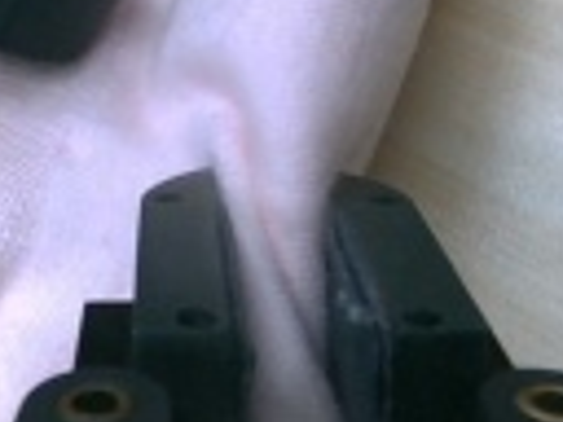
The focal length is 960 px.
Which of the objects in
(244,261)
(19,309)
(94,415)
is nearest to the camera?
(94,415)

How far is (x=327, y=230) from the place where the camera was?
0.09 meters

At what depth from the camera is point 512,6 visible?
12.8cm

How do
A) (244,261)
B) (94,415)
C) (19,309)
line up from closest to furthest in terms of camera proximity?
1. (94,415)
2. (244,261)
3. (19,309)

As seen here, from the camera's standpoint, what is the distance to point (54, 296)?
0.11 m

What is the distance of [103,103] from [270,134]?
31mm

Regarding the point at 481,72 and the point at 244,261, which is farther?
the point at 481,72

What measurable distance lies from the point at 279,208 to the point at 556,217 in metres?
0.04

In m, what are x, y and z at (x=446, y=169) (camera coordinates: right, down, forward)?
(0.021, -0.005, 0.126)

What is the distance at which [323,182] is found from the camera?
94 mm

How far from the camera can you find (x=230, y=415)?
73 mm

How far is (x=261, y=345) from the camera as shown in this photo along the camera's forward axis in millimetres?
85

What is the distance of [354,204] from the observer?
9.2 centimetres

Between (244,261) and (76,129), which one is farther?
(76,129)

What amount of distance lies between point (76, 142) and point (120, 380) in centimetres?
5.6

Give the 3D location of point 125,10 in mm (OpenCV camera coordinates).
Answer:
(-20, -25, 119)

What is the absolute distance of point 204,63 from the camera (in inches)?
3.89

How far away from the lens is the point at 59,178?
118mm

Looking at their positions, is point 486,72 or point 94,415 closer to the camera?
point 94,415

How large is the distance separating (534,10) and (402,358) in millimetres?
70

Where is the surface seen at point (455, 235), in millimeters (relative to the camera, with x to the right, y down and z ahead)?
(21, 3, 123)

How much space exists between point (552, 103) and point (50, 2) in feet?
0.21
